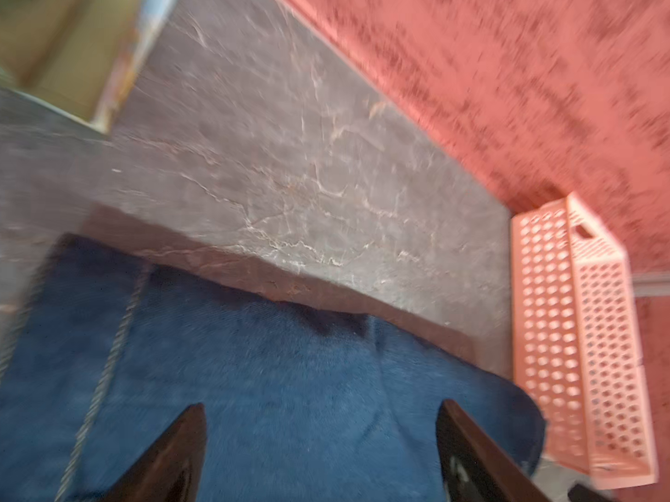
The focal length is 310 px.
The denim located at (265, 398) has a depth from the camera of 7.8 inches.
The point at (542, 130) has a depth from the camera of 15.7 inches.
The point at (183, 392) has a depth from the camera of 6.8 inches.
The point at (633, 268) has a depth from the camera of 26.5 inches.
